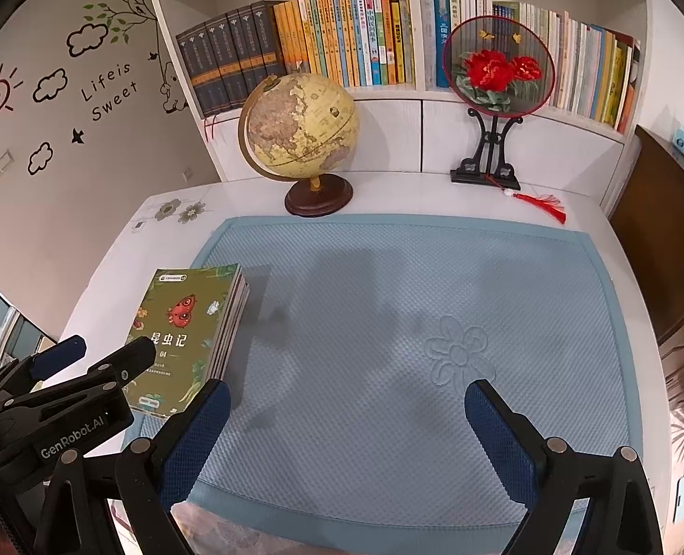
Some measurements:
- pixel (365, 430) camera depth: 0.293 m
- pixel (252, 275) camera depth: 0.461 m
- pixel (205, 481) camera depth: 0.265 m
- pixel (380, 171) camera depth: 0.623 m
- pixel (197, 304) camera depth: 0.366 m
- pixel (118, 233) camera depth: 1.370 m
